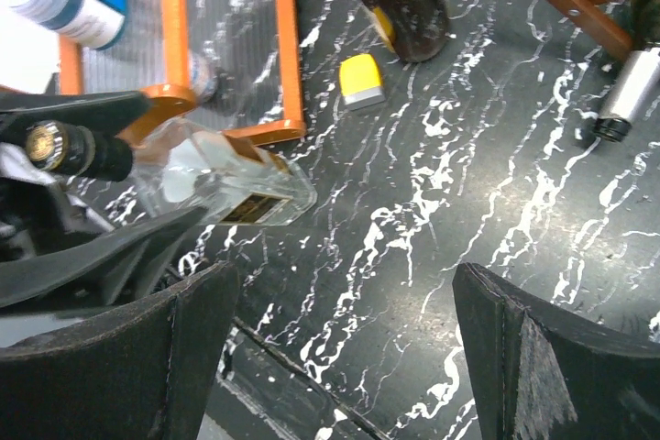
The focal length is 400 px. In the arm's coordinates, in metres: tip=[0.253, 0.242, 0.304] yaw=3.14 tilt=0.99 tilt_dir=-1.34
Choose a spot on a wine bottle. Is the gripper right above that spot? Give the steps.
Wine bottle: at (411, 22)
Spot straight below the gripper: (446, 259)
Offset right in the picture ~ -0.015 m
Offset up in the picture ~ 0.216 m
Picture right, in the arm's axes = (cos(yaw), sin(yaw)) = (cos(3.14), sin(3.14)) = (-1.000, 0.002)
Picture up, in the arm's axes = (-sin(yaw), cos(yaw)) = (-0.002, -1.000)
Move = offset right * picture right + offset up * picture up = -0.015 * (-1.000, 0.002) + 0.216 * (-0.002, -1.000) = (0.015, -0.216) m
Target = tip + move = (0.253, 0.242) + (0.015, -0.216) = (0.268, 0.026) m
Distance to move = sqrt(0.015**2 + (-0.216)**2) = 0.217 m
Lined up (within 0.02 m)? 0.217 >= 0.02, so no
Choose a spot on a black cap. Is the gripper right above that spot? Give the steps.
Black cap: at (613, 127)
Spot straight below the gripper: (446, 259)
Offset right in the picture ~ 0.149 m
Offset up in the picture ~ 0.109 m
Picture right, in the arm's axes = (cos(yaw), sin(yaw)) = (cos(3.14), sin(3.14)) = (-1.000, 0.002)
Picture up, in the arm's axes = (-sin(yaw), cos(yaw)) = (-0.002, -1.000)
Move = offset right * picture right + offset up * picture up = 0.149 * (-1.000, 0.002) + 0.109 * (-0.002, -1.000) = (-0.149, -0.109) m
Target = tip + move = (0.253, 0.242) + (-0.149, -0.109) = (0.104, 0.133) m
Distance to move = sqrt((-0.149)**2 + (-0.109)**2) = 0.185 m
Lined up (within 0.02 m)? 0.185 >= 0.02, so no
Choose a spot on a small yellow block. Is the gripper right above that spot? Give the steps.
Small yellow block: at (359, 78)
Spot straight below the gripper: (446, 259)
Offset right in the picture ~ -0.084 m
Offset up in the picture ~ 0.197 m
Picture right, in the arm's axes = (cos(yaw), sin(yaw)) = (cos(3.14), sin(3.14)) = (-1.000, 0.002)
Picture up, in the arm's axes = (-sin(yaw), cos(yaw)) = (-0.002, -1.000)
Move = offset right * picture right + offset up * picture up = -0.084 * (-1.000, 0.002) + 0.197 * (-0.002, -1.000) = (0.084, -0.197) m
Target = tip + move = (0.253, 0.242) + (0.084, -0.197) = (0.337, 0.045) m
Distance to move = sqrt(0.084**2 + (-0.197)**2) = 0.214 m
Lined up (within 0.02 m)? 0.214 >= 0.02, so no
